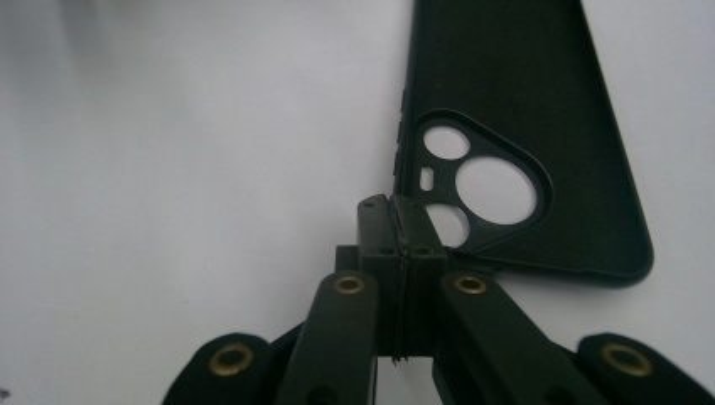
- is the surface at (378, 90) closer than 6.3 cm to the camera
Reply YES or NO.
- NO
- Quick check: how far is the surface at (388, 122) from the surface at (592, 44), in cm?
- 10.9 cm
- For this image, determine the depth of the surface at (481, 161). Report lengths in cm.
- 13.8 cm
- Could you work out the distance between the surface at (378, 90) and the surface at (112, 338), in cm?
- 12.7 cm
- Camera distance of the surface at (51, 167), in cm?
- 13.0 cm
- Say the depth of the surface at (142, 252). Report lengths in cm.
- 11.6 cm
